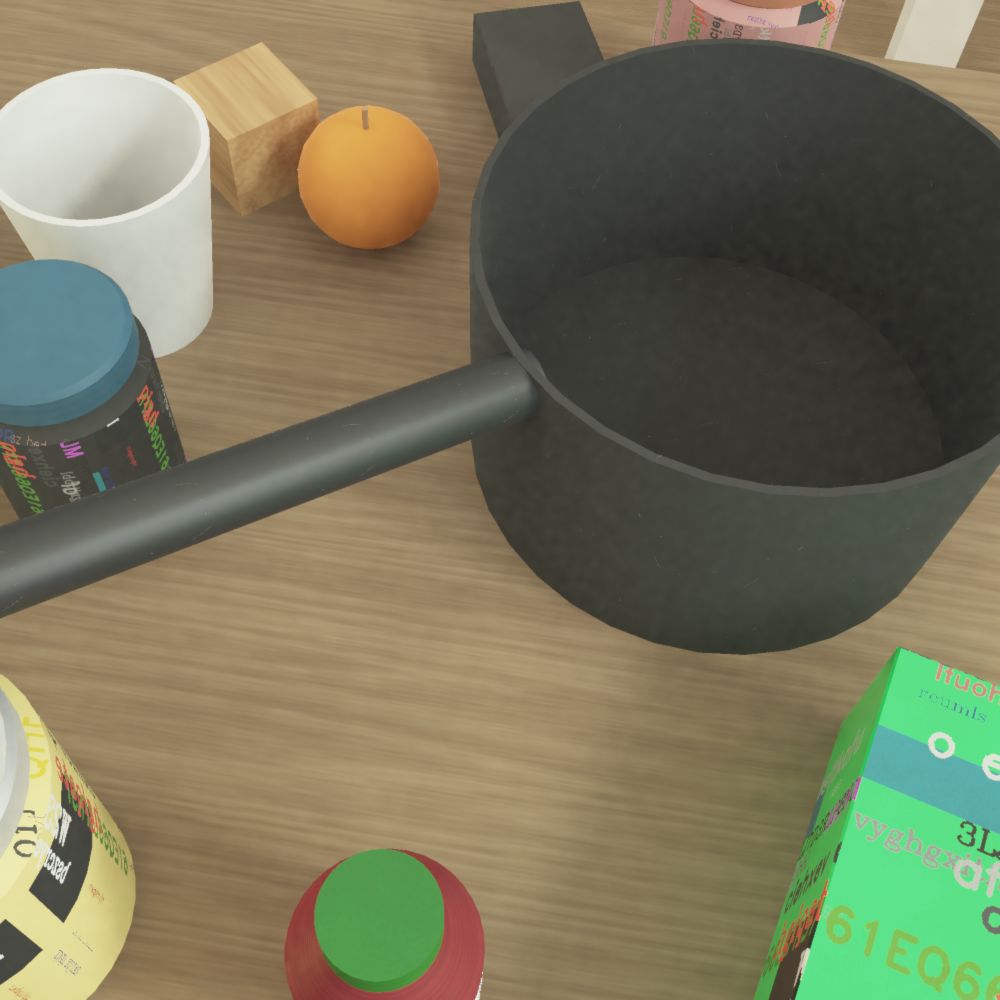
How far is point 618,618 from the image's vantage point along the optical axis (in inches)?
18.00

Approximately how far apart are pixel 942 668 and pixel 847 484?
0.12 metres

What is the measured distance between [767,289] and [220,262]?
23.9cm

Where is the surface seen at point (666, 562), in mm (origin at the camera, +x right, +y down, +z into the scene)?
(54, 20, 410)

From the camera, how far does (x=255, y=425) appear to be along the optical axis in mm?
505

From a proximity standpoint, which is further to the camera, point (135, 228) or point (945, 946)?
point (135, 228)

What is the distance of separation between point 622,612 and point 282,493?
15.5 centimetres

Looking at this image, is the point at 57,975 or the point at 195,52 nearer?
the point at 57,975

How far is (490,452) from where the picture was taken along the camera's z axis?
45.3 centimetres

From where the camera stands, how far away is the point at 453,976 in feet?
1.01

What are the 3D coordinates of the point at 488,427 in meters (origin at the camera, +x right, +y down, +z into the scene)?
(-0.003, -0.022, 0.379)

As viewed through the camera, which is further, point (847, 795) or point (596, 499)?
point (596, 499)

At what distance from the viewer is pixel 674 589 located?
423 mm

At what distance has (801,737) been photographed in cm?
44.5

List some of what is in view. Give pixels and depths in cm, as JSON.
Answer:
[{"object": "cup", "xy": [111, 171], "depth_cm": 51.0}, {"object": "pot", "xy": [691, 327], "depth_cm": 53.6}]

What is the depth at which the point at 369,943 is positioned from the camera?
0.944 feet

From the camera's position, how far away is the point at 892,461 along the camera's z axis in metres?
0.50

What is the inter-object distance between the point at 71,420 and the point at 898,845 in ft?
0.92
